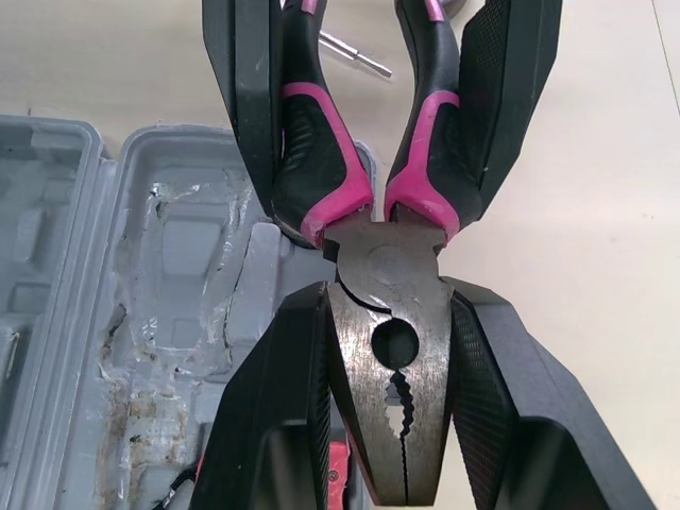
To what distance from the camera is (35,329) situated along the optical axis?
0.179m

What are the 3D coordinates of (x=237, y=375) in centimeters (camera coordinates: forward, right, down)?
(6.7, -1.7, 1.9)

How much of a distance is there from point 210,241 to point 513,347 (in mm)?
167

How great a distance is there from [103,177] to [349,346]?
0.166 m

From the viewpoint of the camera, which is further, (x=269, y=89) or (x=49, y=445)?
(x=49, y=445)

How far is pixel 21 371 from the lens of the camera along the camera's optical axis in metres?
0.173

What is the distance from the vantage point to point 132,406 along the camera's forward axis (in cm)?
17.4

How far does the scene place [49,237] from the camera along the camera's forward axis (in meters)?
0.195

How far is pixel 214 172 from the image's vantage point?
0.212m

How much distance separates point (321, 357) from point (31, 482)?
0.164m

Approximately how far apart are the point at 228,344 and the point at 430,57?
14.0 cm

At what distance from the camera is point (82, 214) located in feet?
0.593

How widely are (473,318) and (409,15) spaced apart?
99mm

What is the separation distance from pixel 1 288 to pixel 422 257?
0.665ft

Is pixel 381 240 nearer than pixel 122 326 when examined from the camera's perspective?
Yes

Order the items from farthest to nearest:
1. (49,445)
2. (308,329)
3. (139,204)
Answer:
1. (139,204)
2. (49,445)
3. (308,329)

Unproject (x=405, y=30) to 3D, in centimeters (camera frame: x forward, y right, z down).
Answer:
(12.8, 1.9, -7.0)

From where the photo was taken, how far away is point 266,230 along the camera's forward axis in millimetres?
191

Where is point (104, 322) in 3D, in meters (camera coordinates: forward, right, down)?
(0.175, -0.101, 0.028)

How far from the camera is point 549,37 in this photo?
3.47 inches

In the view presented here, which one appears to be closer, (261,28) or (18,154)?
(261,28)

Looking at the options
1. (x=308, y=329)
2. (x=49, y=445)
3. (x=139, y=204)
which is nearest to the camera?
(x=308, y=329)

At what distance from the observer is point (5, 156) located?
20.2 centimetres
